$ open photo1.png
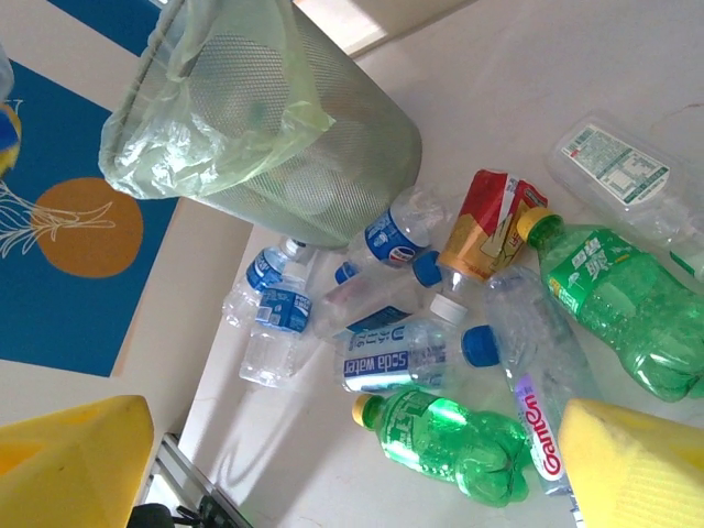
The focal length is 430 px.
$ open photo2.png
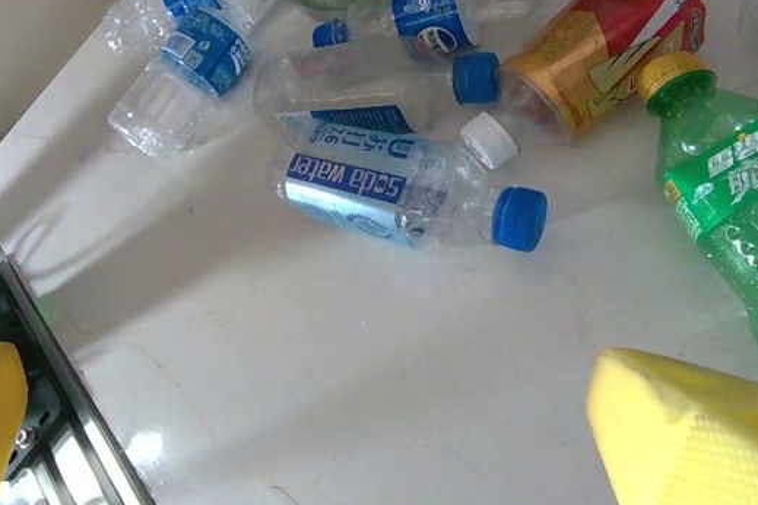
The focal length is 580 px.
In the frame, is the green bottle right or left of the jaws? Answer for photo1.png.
Right.
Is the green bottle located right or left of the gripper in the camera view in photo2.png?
Right.
